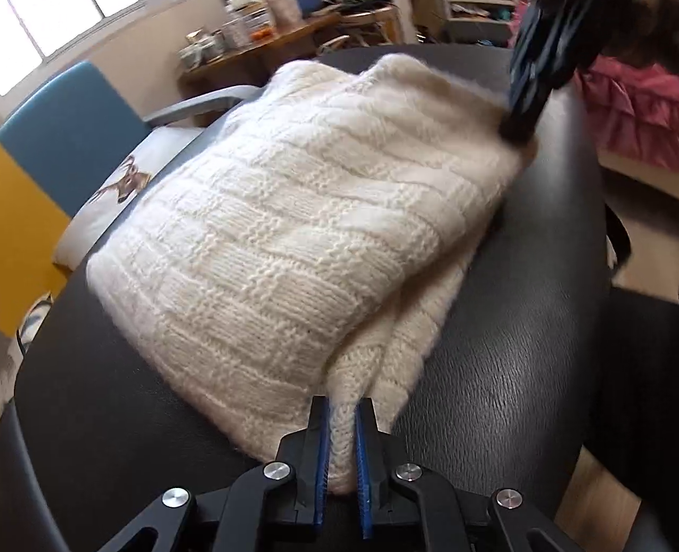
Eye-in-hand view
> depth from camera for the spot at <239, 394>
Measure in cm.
Approximately 12.8 cm.
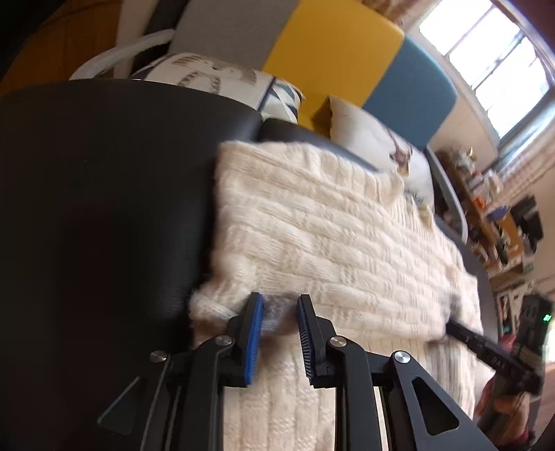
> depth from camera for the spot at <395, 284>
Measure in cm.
Approximately 17.2 cm.
